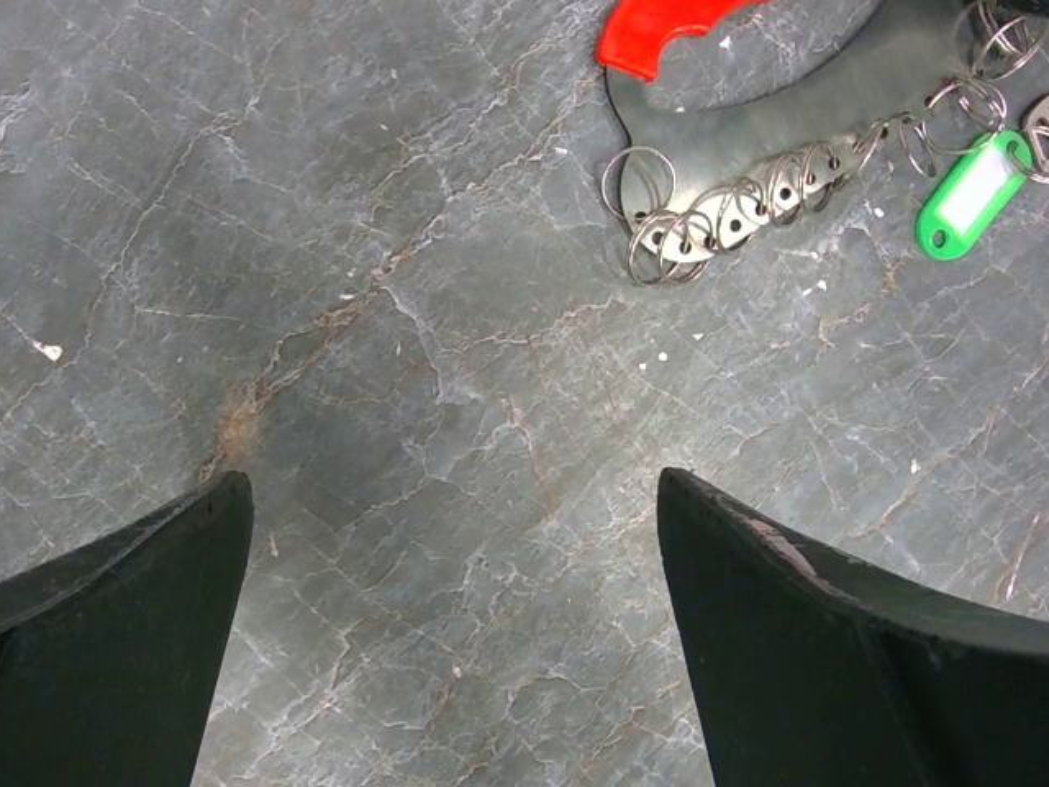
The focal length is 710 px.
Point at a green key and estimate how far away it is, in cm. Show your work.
Position in the image: (972, 194)
Edges: (924, 253), (1021, 135)
Size in pixels = sqrt((1021 - 924)^2 + (253 - 135)^2) = 153 px
True size ≈ 5.1 cm
Distance = focal length * true size / size in pixels = 710 * 5.1 / 153 = 23.7 cm
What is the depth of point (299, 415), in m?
0.21
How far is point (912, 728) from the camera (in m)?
0.07
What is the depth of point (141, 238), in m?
0.20
